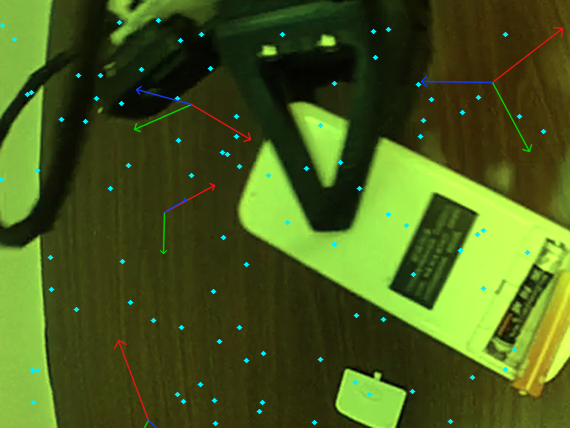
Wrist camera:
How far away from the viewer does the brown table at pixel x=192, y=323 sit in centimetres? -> 45.5 centimeters.
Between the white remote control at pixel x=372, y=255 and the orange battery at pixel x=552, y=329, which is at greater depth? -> The white remote control.
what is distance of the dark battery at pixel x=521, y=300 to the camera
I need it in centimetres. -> 15.5 centimeters.
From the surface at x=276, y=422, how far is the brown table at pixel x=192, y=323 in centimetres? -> 12.0 centimeters.
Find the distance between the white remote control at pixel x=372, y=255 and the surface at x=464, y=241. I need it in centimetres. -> 3.2 centimeters.
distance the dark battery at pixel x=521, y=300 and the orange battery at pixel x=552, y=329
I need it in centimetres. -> 1.4 centimeters.
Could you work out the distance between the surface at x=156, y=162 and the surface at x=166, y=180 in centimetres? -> 2.6 centimeters.
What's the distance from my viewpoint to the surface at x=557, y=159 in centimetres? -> 27.3 centimeters.
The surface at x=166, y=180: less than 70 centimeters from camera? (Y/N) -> Y.
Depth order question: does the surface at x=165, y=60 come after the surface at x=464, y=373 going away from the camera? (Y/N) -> N.
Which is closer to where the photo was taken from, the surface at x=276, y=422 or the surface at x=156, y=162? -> The surface at x=276, y=422.
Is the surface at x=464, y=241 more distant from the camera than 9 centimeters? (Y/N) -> Y.
